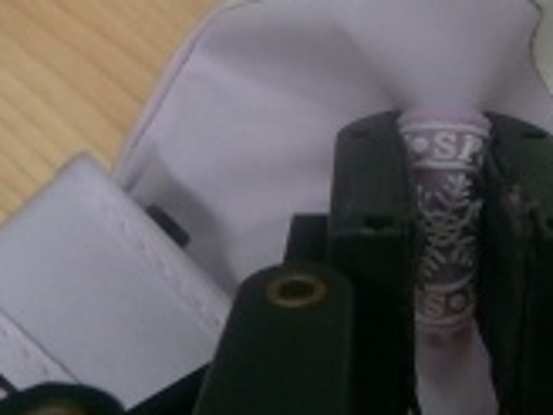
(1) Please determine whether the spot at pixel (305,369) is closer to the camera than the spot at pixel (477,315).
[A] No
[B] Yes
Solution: [B]
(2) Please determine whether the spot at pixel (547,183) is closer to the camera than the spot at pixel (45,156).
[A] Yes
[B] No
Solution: [A]
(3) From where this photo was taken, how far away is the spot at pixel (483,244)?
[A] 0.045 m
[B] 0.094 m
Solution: [B]
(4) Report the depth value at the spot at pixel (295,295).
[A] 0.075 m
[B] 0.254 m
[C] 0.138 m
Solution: [A]
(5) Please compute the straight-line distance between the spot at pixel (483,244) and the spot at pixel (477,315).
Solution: 0.009 m
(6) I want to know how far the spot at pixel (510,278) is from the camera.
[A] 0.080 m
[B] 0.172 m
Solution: [A]
